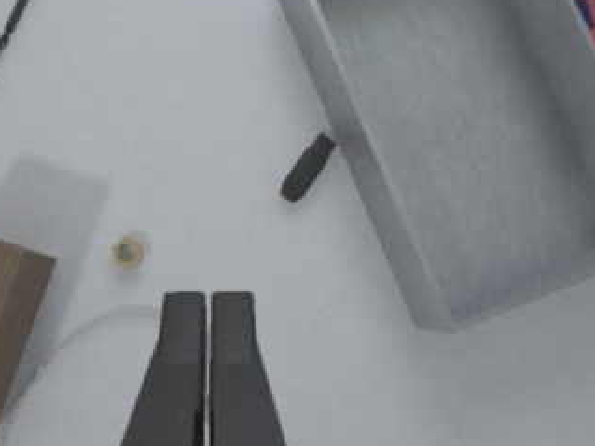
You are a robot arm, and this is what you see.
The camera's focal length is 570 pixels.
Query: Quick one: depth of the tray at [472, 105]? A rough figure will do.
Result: 36 cm.
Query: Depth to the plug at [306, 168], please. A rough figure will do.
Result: 33 cm.
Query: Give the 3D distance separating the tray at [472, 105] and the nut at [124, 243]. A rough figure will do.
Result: 22 cm.
